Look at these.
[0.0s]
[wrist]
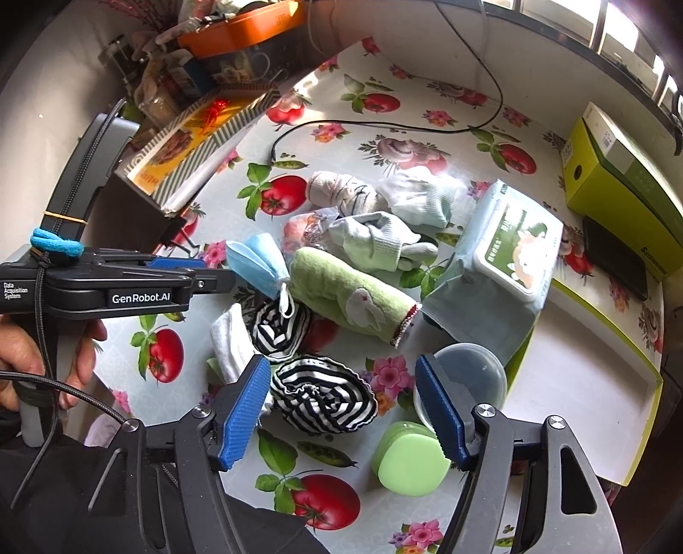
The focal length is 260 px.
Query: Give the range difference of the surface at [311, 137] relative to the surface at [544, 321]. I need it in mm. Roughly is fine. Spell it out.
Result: One hundred thirty-six millimetres
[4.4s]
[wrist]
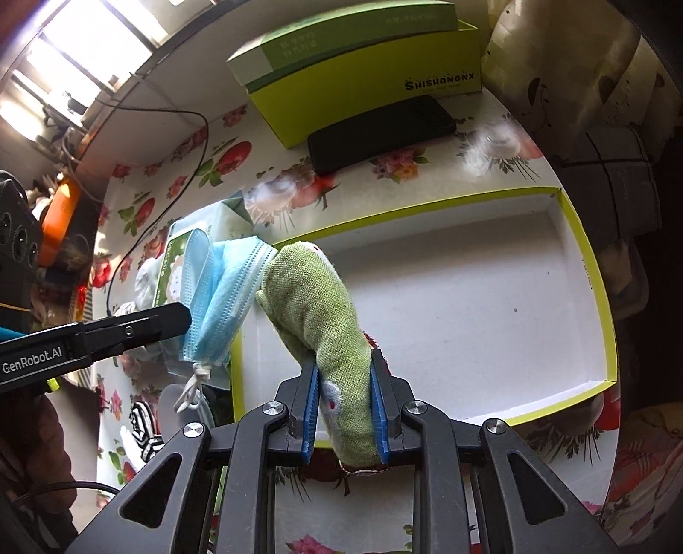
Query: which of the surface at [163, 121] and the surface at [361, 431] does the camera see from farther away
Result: The surface at [163, 121]
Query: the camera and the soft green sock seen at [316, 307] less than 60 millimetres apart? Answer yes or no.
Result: No
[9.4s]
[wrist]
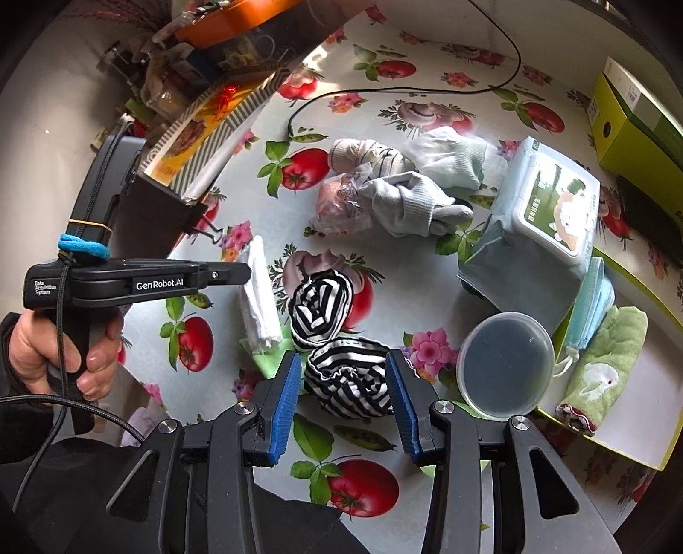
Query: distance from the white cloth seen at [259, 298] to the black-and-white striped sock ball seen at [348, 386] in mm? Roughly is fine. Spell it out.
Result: One hundred five millimetres
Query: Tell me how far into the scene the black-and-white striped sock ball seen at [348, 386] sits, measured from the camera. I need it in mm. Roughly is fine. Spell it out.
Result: One hundred eighty-three millimetres
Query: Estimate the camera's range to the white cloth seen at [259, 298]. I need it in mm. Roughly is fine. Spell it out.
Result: Two hundred nineteen millimetres
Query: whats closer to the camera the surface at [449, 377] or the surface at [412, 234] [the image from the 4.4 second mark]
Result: The surface at [449, 377]
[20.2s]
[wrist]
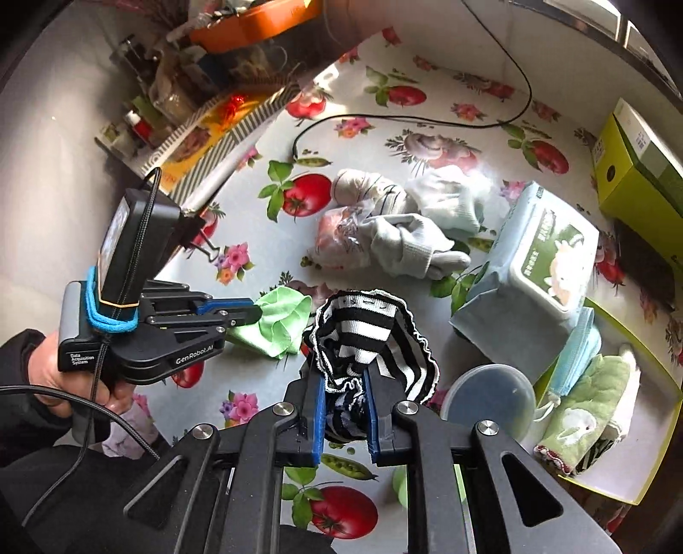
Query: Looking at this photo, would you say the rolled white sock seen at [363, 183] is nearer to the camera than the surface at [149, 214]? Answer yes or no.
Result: No
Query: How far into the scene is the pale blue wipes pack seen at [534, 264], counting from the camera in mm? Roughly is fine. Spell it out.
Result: One hundred fifty-five millimetres
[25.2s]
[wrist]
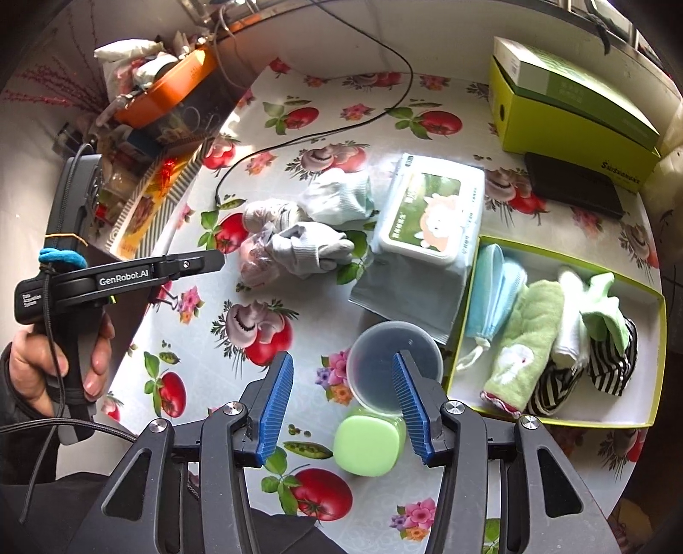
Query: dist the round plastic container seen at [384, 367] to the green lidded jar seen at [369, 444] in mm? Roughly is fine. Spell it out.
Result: Fifty-eight millimetres
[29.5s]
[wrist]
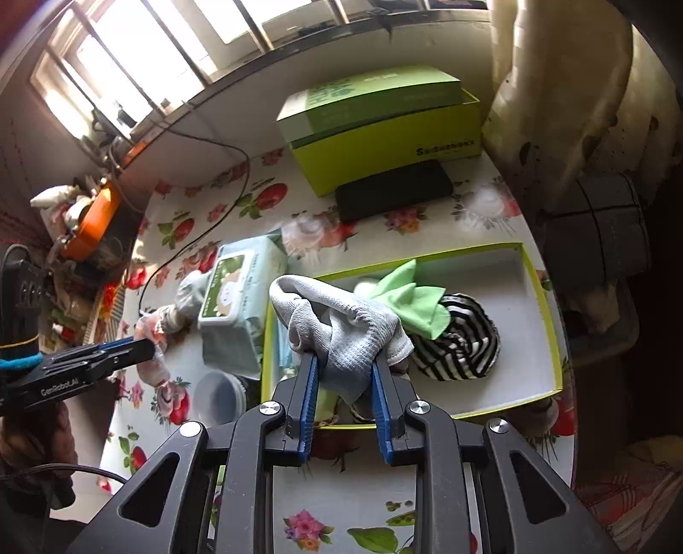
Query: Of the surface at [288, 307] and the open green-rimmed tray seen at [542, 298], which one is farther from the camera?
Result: The open green-rimmed tray seen at [542, 298]
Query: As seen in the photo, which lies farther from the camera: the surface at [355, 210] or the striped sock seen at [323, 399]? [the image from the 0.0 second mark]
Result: The surface at [355, 210]
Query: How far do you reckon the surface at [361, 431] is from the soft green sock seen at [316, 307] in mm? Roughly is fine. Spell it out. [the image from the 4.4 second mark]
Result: Fifty-five millimetres
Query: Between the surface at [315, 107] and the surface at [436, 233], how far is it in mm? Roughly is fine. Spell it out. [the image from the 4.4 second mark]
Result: Two hundred millimetres
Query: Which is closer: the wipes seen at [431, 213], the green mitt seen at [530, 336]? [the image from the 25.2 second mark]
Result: The green mitt
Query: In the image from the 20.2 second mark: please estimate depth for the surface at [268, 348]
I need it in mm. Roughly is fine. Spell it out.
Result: Two hundred thirty-six millimetres
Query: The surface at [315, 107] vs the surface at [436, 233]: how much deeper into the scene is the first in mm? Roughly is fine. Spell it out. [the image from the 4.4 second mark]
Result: Fifty-two millimetres
